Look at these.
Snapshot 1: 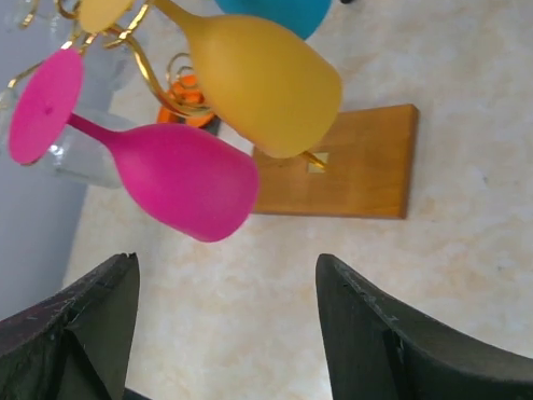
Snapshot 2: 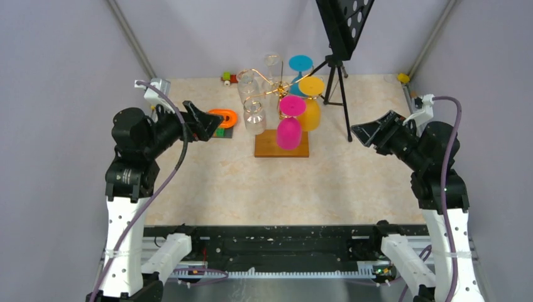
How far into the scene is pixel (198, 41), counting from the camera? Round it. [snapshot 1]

28 cm.

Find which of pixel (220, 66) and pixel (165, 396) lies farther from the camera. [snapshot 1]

Pixel (165, 396).

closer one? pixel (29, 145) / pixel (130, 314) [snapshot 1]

Pixel (130, 314).

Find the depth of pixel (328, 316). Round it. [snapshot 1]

13 cm.

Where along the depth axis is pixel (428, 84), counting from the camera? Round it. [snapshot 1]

51 cm.

